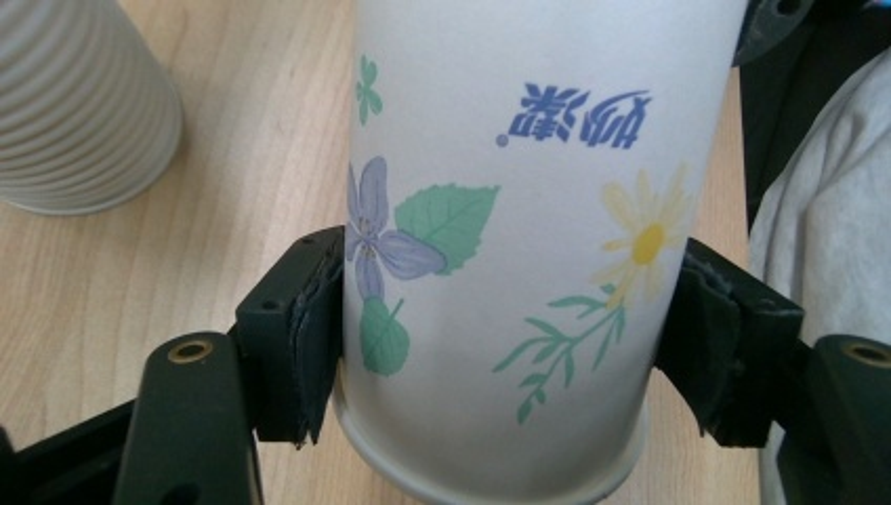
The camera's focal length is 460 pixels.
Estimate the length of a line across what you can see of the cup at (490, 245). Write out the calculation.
Physical size ~ 5.4 cm
Opposite edges: (347, 238), (681, 256)
Size in the image = sqrt((681 - 347)**2 + (256 - 238)**2) = 334 px
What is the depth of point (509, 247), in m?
0.062
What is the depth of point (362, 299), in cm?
7.6
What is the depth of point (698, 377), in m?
0.080
